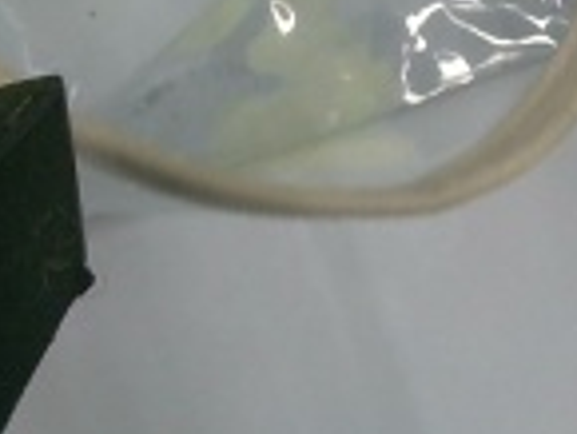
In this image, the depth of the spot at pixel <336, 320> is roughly 29 cm.
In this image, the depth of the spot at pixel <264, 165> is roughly 29 cm.
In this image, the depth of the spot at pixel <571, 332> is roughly 28 cm.
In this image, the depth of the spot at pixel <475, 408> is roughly 28 cm.
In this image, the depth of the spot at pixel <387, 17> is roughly 29 cm.
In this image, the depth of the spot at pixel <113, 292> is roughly 29 cm.
